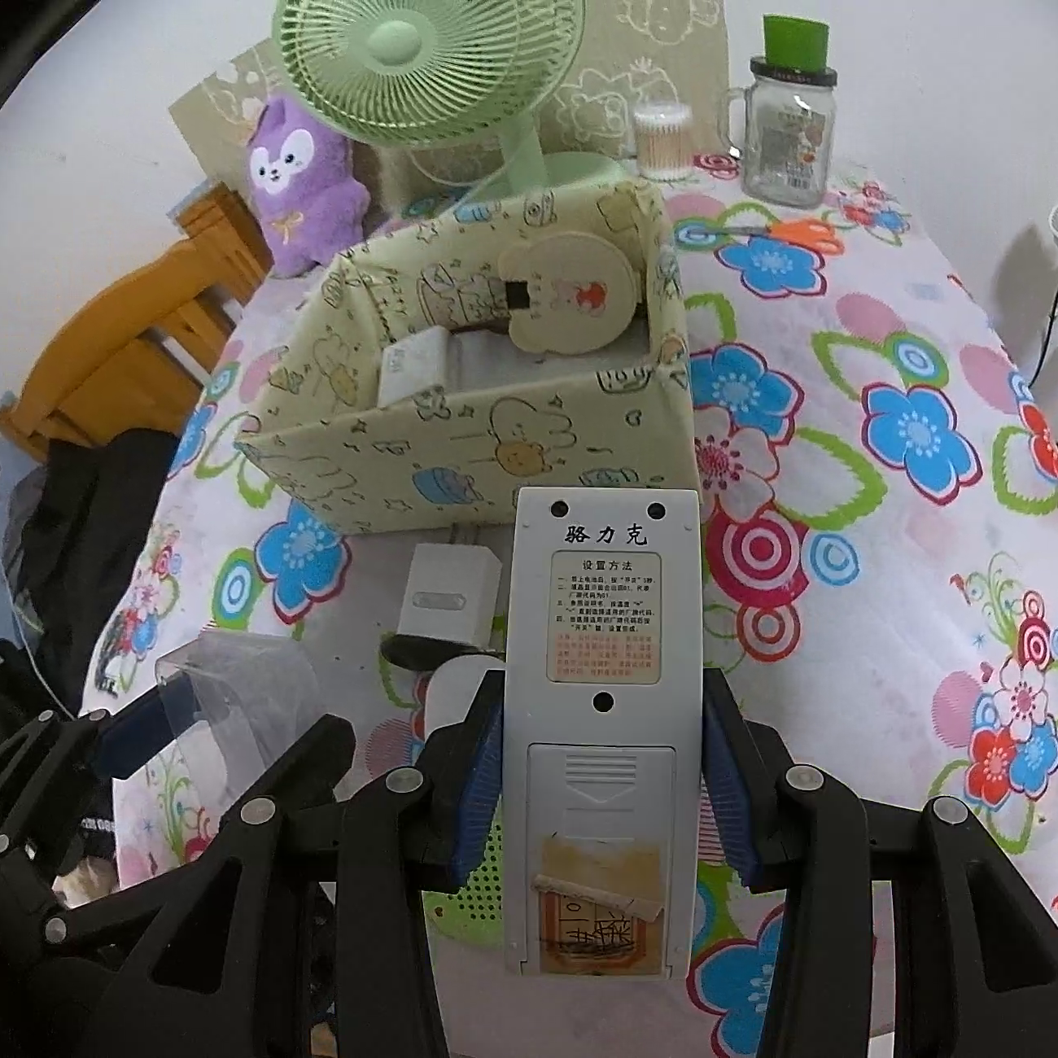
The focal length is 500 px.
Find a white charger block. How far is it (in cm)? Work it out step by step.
Position in the image: (451, 596)
Edges: (442, 640), (460, 545)
Size in pixels = sqrt((460 - 442)^2 + (640 - 545)^2) = 97 px
True size: about 4.4 cm
Depth = focal length * true size / size in pixels = 500 * 4.4 / 97 = 22.7 cm
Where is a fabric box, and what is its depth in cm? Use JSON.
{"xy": [428, 461], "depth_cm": 18.8}
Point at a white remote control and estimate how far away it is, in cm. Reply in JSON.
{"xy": [605, 611], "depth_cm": 11.0}
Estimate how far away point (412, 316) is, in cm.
28.2
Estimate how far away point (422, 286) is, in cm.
25.7
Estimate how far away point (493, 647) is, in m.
0.229
